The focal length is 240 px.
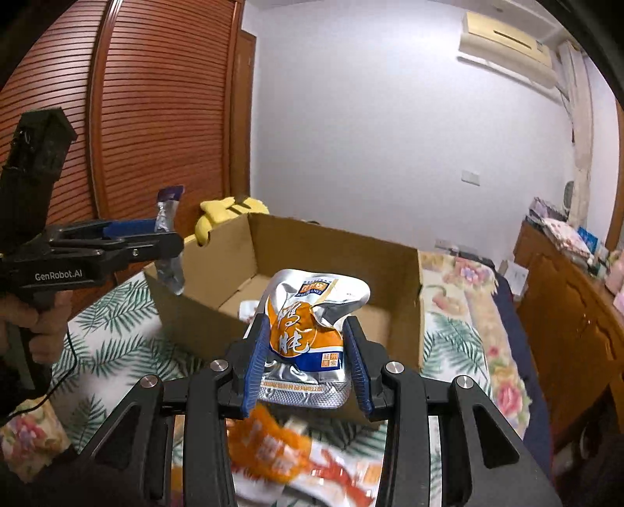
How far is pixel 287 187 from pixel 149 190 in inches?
59.59

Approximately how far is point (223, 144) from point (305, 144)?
102.0cm

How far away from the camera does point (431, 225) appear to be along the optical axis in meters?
1.791

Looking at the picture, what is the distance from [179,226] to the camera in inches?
37.82

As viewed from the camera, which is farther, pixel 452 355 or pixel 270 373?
pixel 452 355

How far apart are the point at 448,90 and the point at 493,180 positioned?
0.790m

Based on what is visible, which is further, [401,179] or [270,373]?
[401,179]

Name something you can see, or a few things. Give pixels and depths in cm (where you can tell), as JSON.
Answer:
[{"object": "white packet", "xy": [250, 308]}, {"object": "leaf-print cloth", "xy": [109, 351], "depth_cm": 25.3}, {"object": "smaller pack", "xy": [312, 335], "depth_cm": 11.2}]

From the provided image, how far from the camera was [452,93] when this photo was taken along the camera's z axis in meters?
1.245

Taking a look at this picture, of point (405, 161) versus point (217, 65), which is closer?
point (217, 65)

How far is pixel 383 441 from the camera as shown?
19.7 cm

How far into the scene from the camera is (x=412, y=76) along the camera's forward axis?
1309mm

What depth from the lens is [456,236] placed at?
5.700 feet

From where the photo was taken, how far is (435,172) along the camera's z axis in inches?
62.91

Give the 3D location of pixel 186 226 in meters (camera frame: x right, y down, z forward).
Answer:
(-0.542, -0.145, 0.993)

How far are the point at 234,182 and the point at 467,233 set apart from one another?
5.926 feet

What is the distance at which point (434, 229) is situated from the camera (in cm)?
179.3

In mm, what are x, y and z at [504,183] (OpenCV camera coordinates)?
(1595, -599, 1362)
